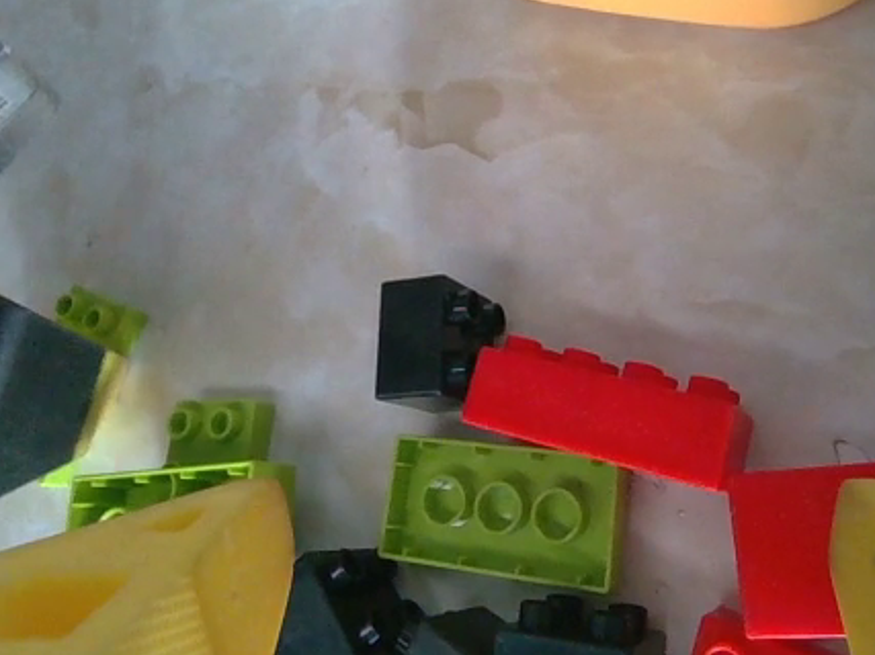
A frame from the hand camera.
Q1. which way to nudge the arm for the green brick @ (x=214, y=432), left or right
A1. left

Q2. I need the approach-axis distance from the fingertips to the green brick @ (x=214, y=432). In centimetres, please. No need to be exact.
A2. 12

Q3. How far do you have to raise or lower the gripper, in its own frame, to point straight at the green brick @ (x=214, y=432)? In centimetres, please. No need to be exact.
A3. down by 9

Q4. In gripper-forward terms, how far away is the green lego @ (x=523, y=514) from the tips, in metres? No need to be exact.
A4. 0.08

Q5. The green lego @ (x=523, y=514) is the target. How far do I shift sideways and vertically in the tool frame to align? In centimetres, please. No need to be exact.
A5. left by 1, down by 8

